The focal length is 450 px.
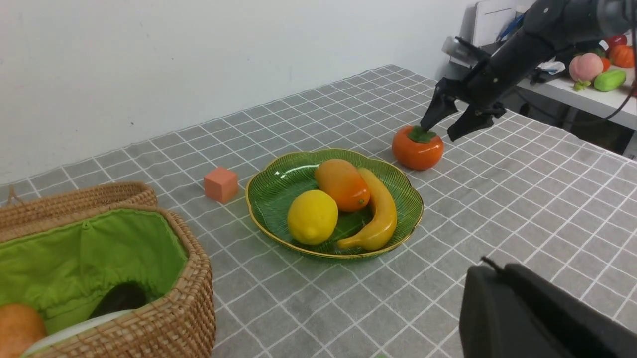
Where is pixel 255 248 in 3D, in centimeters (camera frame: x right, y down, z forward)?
(-8.7, 8.5, 59.0)

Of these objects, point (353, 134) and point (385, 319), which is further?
point (353, 134)

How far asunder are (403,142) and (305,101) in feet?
0.957

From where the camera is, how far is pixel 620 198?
0.733 metres

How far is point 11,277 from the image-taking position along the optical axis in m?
0.427

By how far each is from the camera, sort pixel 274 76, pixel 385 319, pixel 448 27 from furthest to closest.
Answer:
pixel 448 27 → pixel 274 76 → pixel 385 319

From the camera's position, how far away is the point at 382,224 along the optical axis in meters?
0.585

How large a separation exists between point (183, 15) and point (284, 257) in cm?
43.3

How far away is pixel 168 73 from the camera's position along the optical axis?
76.0cm

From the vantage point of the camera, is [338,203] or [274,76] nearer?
[338,203]

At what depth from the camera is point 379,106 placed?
0.960 meters

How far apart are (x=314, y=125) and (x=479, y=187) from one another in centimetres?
32.8

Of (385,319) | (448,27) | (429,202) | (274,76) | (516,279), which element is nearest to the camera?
(516,279)

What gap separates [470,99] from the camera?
0.684 metres

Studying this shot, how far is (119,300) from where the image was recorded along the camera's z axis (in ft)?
1.514

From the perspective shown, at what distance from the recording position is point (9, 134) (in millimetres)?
643

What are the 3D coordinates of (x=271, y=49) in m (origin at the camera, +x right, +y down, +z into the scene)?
(-0.099, -0.265, 0.880)

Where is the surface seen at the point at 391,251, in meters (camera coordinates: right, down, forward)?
(0.092, 0.090, 0.598)

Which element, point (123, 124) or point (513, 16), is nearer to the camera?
point (123, 124)

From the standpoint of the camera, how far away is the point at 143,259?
486 millimetres

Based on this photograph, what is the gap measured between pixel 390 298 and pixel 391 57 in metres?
0.778

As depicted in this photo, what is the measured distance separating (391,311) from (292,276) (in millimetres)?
127

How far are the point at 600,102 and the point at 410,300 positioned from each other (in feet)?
2.791
